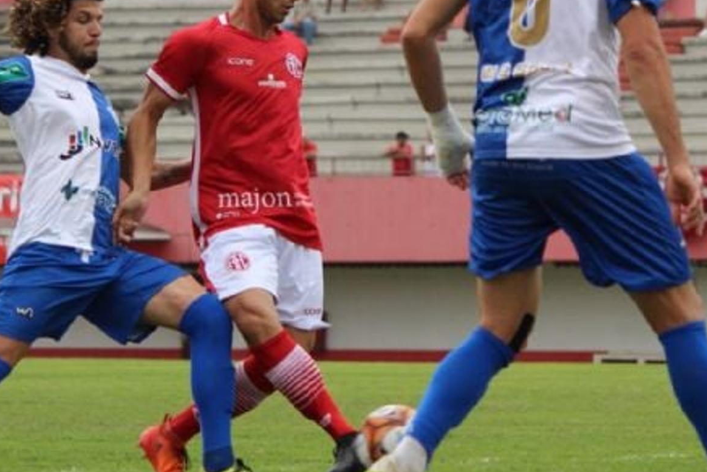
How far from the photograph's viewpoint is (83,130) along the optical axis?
29.6ft

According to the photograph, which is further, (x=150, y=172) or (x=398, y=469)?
(x=150, y=172)

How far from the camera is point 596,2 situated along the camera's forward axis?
23.1 ft

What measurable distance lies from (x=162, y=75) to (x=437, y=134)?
2.16 meters

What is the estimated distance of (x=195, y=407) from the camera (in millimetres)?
9024

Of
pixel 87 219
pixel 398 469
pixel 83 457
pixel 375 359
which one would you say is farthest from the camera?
pixel 375 359

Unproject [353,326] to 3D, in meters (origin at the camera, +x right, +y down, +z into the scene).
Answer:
(0.01, 1.50, 38.89)

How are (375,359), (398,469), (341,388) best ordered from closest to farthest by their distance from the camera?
1. (398,469)
2. (341,388)
3. (375,359)

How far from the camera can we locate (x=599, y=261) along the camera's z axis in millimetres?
6975

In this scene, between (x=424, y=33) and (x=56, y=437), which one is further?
(x=56, y=437)

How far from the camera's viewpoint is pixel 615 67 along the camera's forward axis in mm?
7239

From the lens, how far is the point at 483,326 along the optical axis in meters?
7.14

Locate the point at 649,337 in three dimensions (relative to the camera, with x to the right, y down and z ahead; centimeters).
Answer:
(472, 161, 3722)

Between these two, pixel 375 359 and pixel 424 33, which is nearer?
pixel 424 33

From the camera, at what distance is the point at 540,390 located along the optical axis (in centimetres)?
1961

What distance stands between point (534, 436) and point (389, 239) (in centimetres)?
2417

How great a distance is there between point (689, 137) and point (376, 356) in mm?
6302

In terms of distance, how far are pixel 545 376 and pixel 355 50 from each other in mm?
19289

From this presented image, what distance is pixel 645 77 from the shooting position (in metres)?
6.84

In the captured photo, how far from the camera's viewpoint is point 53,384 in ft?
69.2

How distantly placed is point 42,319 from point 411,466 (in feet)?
7.73

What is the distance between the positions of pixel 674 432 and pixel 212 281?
455 centimetres

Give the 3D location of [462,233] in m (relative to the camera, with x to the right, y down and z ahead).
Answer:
(1.71, -0.04, 36.73)
